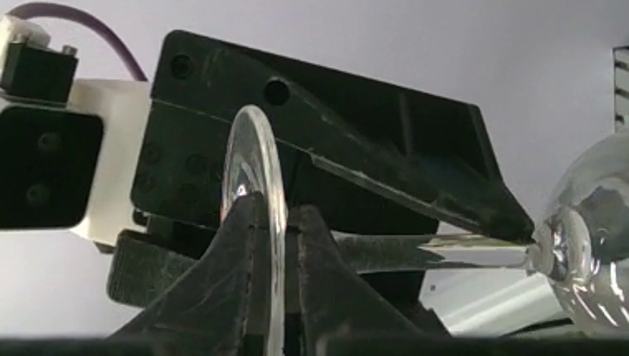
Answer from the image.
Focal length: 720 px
In three-dimensional space, how far apart are the surface at (12, 73) and the surface at (37, 168)? Approx. 3.2 cm
need distance the surface at (101, 305) to the surface at (500, 48) Approx. 52.2 cm
The surface at (583, 270) and the surface at (10, 68): which is further from the camera? The surface at (10, 68)
Along the camera's viewing axis, how much farther is the surface at (73, 318) than the surface at (37, 168)? Approx. 58.5 cm
Depth-wise, which is further back, the surface at (101, 305) or the surface at (12, 73)? The surface at (101, 305)
How far is the surface at (500, 48) from where the picture was taken? Approx. 74.9 cm
